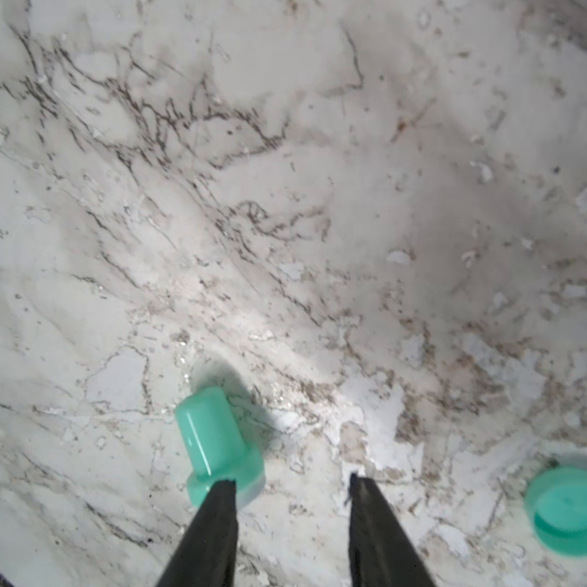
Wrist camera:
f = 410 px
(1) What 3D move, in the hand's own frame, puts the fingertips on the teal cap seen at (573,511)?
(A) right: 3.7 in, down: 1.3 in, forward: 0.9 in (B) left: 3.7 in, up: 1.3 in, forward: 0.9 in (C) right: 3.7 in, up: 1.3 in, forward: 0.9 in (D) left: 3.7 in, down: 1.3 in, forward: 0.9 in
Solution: A
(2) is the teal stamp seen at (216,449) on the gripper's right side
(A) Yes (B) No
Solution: B
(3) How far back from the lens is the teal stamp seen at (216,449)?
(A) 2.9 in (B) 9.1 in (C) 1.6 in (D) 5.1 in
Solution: D
